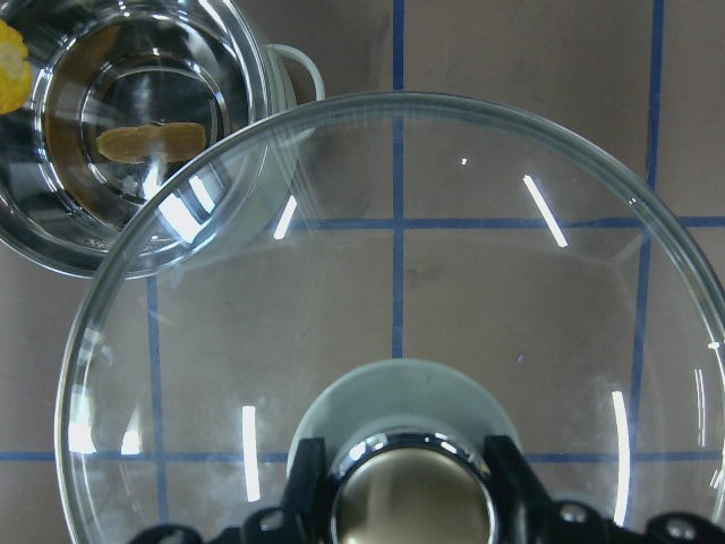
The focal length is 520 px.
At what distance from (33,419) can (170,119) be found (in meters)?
0.341

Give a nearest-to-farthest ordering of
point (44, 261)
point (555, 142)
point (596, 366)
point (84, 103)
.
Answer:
point (555, 142)
point (44, 261)
point (84, 103)
point (596, 366)

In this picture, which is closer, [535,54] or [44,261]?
[44,261]

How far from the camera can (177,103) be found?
1.510ft

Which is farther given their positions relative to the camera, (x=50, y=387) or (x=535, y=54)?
(x=50, y=387)

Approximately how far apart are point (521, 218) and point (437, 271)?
0.092 m

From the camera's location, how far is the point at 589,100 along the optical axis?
0.482m

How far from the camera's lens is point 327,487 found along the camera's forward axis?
13.6cm

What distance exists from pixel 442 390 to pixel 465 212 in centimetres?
34.2

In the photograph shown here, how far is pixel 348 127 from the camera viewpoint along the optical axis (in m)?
0.217

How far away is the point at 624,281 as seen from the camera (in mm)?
491

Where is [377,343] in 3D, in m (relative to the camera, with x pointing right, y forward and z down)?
(0.008, 0.513, 0.074)

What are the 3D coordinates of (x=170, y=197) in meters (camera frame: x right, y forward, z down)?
(-0.080, 0.211, -0.028)

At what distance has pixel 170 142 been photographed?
0.464 meters

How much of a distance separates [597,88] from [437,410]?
0.429 metres

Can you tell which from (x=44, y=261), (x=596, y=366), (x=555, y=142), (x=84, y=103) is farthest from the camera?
(x=596, y=366)

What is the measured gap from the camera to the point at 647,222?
0.205 meters

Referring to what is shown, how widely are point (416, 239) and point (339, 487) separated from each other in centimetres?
37.4

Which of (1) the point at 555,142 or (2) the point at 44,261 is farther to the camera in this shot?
(2) the point at 44,261

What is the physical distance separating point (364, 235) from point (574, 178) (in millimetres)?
288

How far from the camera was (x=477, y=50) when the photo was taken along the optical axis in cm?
47.9

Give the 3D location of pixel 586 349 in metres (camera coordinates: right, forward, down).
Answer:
(0.207, 0.500, 0.078)

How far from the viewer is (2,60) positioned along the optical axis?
38.4cm
